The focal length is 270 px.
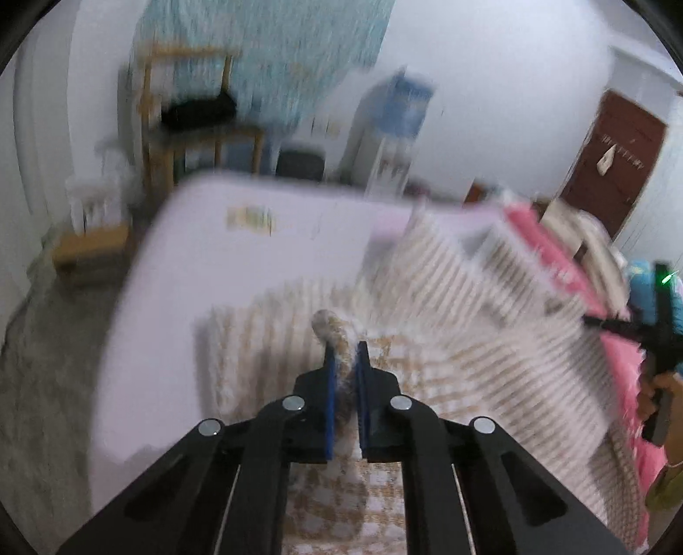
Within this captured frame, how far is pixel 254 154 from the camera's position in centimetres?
88.9

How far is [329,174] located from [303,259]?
1.495 meters

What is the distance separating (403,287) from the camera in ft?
0.814

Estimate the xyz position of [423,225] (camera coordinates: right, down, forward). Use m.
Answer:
(0.090, -0.058, 0.282)

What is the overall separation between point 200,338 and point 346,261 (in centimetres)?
16.9

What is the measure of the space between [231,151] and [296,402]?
1.399 m

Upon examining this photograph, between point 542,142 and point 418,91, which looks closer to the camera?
point 418,91

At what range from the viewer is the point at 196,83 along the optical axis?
3.227 feet

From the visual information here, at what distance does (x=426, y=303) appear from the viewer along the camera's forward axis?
0.822 feet

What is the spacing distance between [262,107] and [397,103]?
724 mm

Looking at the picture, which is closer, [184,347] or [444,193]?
[184,347]

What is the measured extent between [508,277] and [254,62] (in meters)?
1.485

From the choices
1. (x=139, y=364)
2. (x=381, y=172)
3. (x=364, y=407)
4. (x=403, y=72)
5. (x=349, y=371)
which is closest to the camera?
(x=364, y=407)

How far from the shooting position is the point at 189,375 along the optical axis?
0.155 m

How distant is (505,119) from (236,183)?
76.46 inches

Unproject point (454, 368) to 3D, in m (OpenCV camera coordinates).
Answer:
(0.087, 0.070, 0.186)

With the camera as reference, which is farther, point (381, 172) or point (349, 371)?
point (381, 172)

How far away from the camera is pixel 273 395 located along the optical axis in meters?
0.140

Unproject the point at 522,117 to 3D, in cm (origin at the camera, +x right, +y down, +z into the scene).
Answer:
(133.2, -119.6, 139.4)

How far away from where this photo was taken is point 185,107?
64.6cm

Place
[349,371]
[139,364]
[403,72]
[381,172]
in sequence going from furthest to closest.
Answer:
[381,172]
[403,72]
[139,364]
[349,371]

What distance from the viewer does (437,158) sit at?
1.547m

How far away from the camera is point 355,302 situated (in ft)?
0.748
